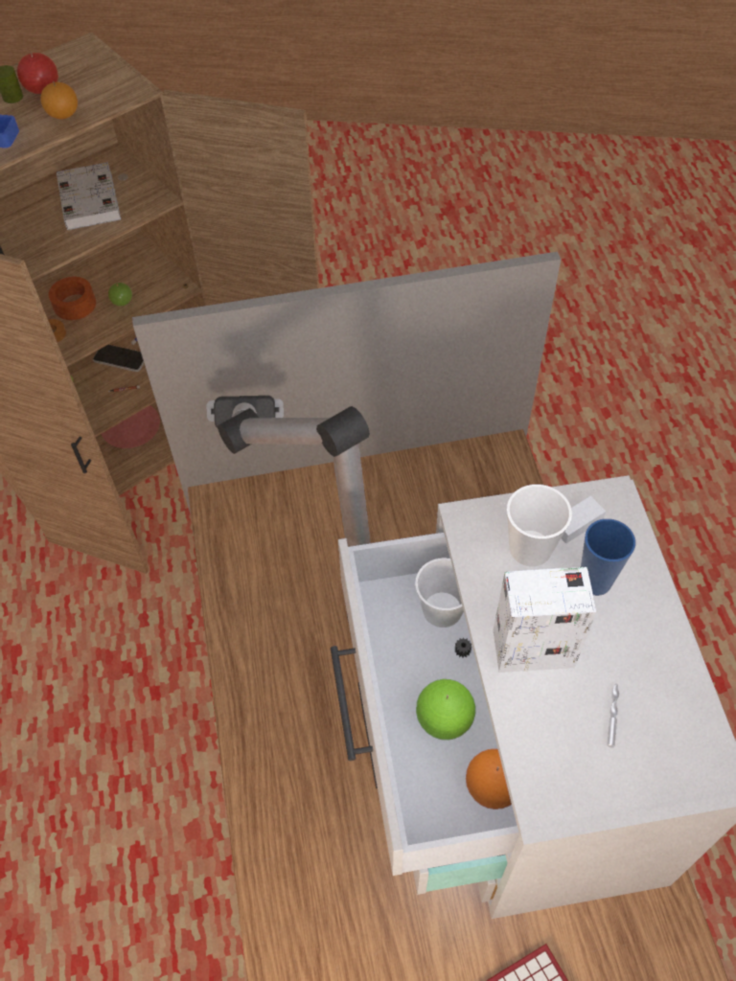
the cup near column 538, row 520 depth - 1.4 metres
sensor-to-box near column 542, row 619 distance - 1.2 metres
point column 124, row 557 depth from viewpoint - 2.7 metres
